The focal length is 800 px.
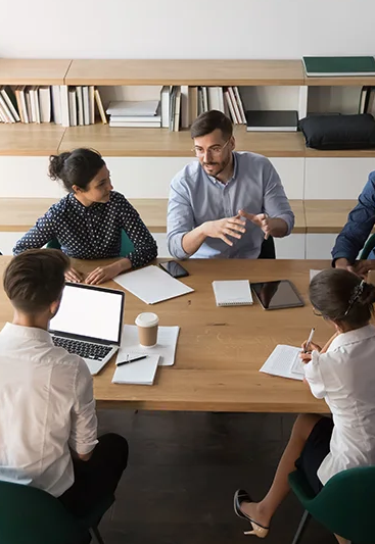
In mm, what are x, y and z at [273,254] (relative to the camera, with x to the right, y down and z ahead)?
(413, -84, 3865)

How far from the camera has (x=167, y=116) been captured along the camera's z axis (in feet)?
16.4

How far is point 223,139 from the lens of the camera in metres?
3.46

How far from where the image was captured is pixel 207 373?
2.65m

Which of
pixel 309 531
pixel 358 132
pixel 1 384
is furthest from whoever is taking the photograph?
pixel 358 132

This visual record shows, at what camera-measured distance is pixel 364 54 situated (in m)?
4.98

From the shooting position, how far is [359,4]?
486 cm

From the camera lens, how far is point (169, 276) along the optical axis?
329cm

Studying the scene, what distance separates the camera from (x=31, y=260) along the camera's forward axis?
2.36 meters

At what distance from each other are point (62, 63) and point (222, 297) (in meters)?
2.55

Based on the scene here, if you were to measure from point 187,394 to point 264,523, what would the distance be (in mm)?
754

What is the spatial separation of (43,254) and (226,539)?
1.36 m

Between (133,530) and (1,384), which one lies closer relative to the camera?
(1,384)

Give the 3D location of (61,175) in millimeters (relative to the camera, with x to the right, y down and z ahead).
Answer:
(-513, -396, 3303)

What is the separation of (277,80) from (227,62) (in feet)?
1.44

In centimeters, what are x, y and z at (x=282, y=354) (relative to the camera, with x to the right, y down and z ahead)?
(32, 28, 273)

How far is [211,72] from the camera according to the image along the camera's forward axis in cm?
481

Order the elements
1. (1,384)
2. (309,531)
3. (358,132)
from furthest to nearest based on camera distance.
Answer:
(358,132) > (309,531) > (1,384)

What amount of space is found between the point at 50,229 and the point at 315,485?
154 centimetres

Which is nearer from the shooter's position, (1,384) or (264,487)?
(1,384)

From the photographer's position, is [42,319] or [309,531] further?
[309,531]

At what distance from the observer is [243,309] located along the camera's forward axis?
3034 mm

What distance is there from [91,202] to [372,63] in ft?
7.47
